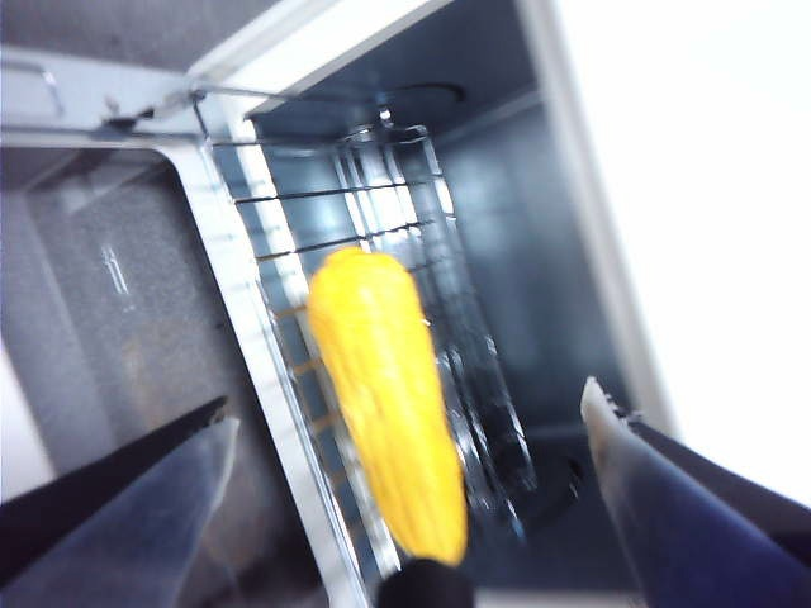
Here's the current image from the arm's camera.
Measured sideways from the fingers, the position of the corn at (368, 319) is 0.7 in to the left.
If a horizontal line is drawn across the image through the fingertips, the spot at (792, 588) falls below it.
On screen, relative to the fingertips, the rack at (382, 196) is higher.
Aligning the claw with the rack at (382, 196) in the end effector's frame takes 0.8 in to the left and 0.0 in up.
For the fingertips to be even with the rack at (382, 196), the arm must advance 10.4 in.
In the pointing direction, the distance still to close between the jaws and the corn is 3.2 in.
